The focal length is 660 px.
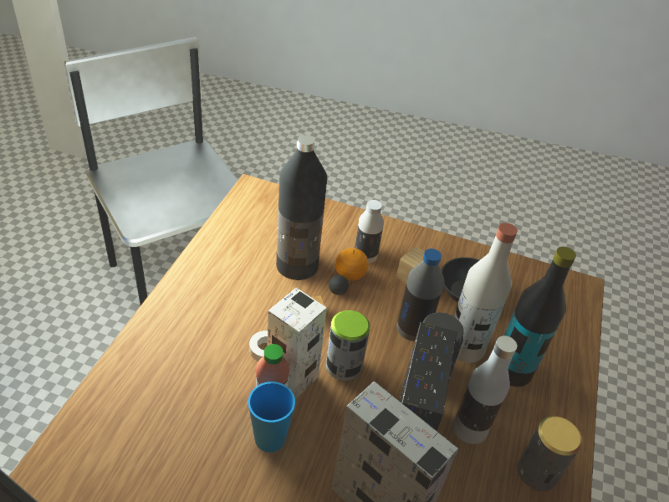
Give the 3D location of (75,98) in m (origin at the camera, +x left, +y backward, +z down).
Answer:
(0.792, -2.011, -0.467)

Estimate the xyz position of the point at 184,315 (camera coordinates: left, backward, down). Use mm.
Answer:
(284, -1242, 123)

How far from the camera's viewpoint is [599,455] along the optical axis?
2.114 m

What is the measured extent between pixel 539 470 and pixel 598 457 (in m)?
1.264

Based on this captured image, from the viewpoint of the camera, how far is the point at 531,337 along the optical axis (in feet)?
3.605

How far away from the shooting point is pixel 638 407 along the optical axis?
226.5cm

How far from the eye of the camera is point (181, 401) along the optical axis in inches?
43.66

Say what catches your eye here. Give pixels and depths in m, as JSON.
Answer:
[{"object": "bottle", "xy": [300, 212], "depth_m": 1.210}, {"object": "can", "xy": [347, 345], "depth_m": 1.093}, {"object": "box", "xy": [389, 453], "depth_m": 0.842}]

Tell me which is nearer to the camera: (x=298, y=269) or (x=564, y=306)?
(x=564, y=306)

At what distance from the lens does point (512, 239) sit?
104.0 cm

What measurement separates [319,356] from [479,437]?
29.6 centimetres

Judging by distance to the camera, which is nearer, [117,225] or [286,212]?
[286,212]

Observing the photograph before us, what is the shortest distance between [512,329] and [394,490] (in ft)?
1.252

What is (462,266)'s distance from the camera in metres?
1.371

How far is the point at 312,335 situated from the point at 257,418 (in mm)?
156

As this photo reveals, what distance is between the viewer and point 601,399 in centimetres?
227.4

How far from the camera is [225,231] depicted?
1421 millimetres

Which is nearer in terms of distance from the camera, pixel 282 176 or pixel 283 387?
pixel 283 387
